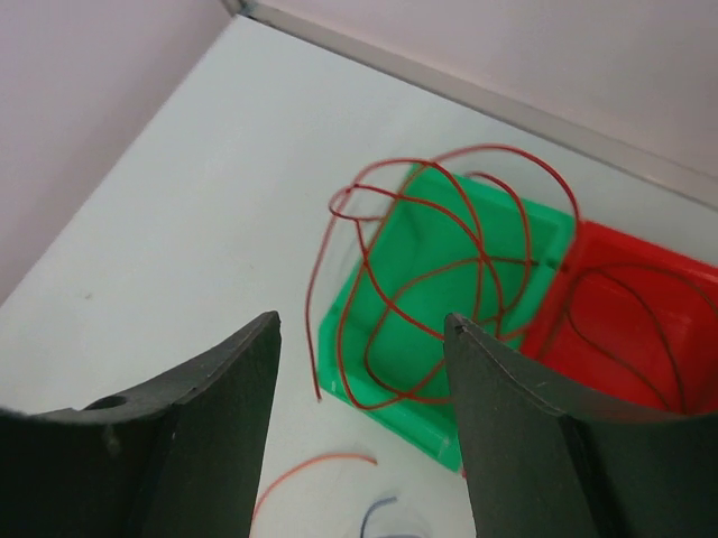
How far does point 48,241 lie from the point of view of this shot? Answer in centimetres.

56.0

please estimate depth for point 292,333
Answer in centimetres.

39.1

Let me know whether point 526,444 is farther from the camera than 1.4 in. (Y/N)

Y.

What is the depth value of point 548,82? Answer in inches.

14.4

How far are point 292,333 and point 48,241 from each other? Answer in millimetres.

394

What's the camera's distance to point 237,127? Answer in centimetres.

49.1

